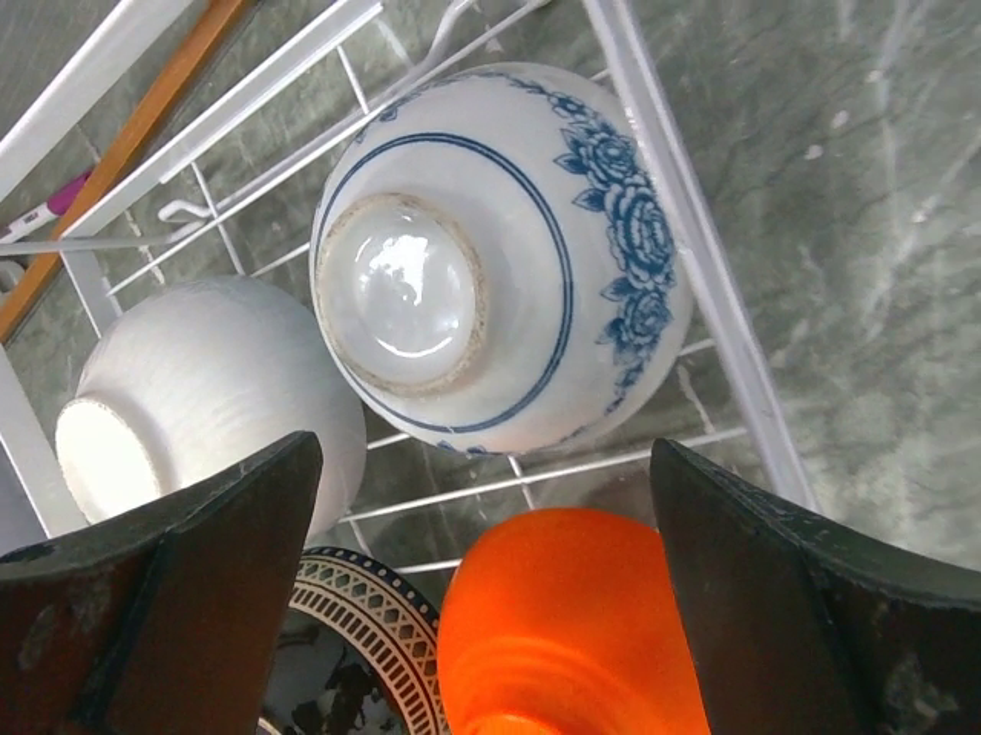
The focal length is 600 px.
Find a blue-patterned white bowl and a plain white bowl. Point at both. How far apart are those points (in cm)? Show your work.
Blue-patterned white bowl: at (506, 276), depth ≈ 13.3 cm
Plain white bowl: at (215, 383), depth ≈ 19.4 cm
Difference in the image plane ≈ 9.6 cm
Depth difference = 19.4 − 13.3 = 6.1 cm
Straight-line distance = √(difference in the image plane² + depth difference²) = √(9.6² + 6.1²) = 11.4 cm
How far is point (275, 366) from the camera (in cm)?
20.1
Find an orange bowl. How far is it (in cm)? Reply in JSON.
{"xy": [575, 613], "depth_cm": 16.2}
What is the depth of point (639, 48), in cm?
15.9
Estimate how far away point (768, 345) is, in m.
0.203
